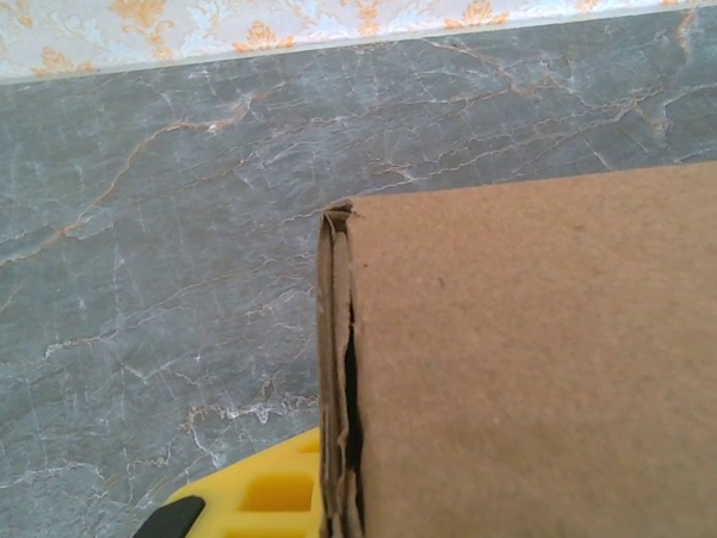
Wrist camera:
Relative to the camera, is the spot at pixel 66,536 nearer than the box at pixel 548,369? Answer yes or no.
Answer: no
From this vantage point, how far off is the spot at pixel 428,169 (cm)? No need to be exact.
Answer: 25
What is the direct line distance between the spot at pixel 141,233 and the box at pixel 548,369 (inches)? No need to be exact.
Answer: 9
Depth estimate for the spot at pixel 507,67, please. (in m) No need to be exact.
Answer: 0.27
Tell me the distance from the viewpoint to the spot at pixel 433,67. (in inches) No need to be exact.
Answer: 11
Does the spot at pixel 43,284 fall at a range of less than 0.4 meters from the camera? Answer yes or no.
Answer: yes
